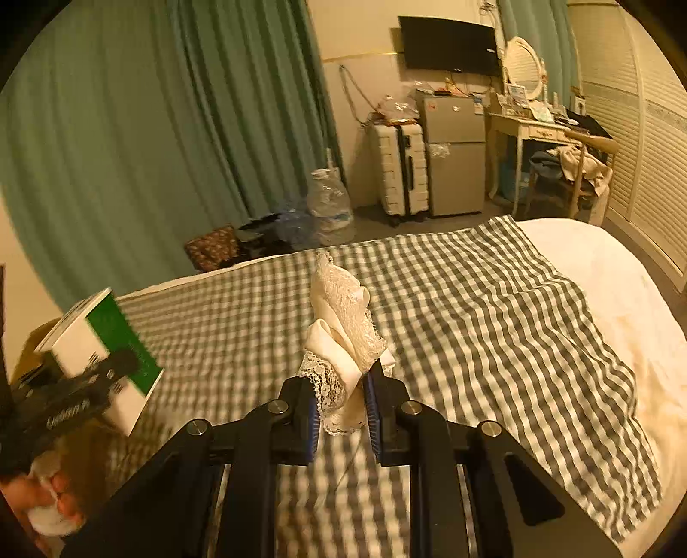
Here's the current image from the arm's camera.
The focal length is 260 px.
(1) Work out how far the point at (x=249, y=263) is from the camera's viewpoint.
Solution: 43.2 centimeters.
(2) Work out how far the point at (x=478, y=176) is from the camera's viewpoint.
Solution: 141.5 centimeters.
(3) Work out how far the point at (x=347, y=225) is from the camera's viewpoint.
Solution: 150.9 centimeters.
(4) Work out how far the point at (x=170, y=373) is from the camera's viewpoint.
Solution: 30.1 centimeters.
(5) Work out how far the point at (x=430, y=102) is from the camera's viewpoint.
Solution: 114.5 centimeters.
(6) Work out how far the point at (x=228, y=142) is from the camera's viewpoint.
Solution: 158.7 centimeters.
